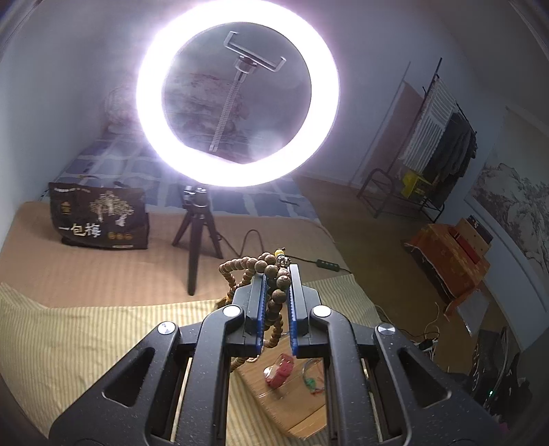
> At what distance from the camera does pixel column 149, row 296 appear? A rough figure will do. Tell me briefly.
From the lens, pixel column 149, row 296 is about 33 centimeters away.
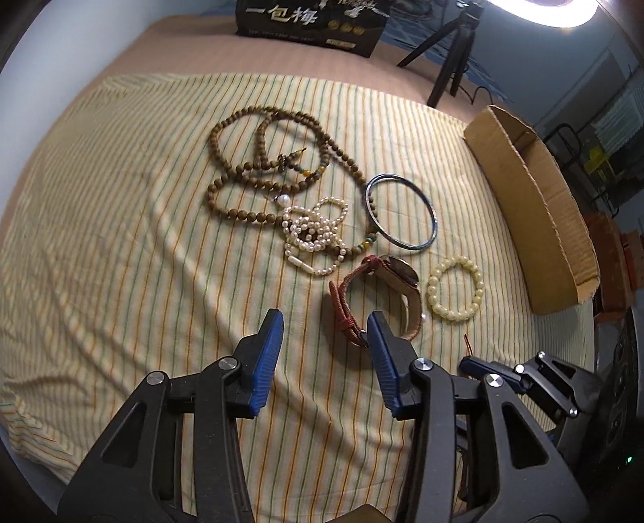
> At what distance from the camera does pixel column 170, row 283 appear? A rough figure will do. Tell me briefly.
From the lens, pixel column 170, row 283 is about 14 centimeters away.
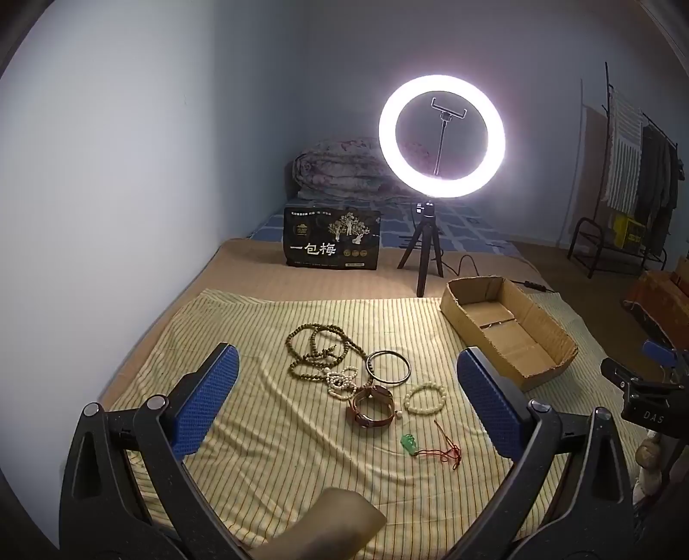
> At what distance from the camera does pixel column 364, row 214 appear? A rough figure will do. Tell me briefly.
From the lens, pixel column 364, row 214 is about 63 centimeters away.
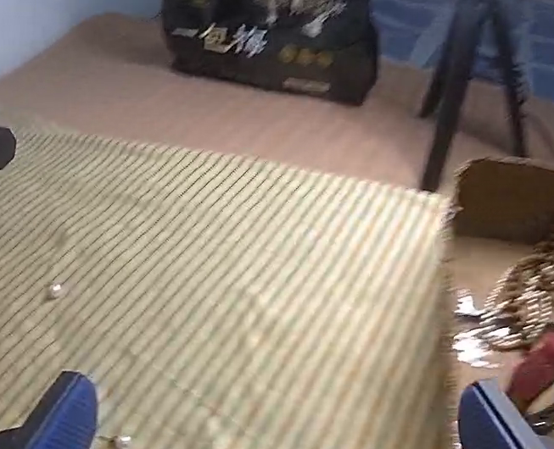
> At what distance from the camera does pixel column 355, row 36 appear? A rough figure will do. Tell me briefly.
From the lens, pixel column 355, row 36 is about 48 centimeters away.
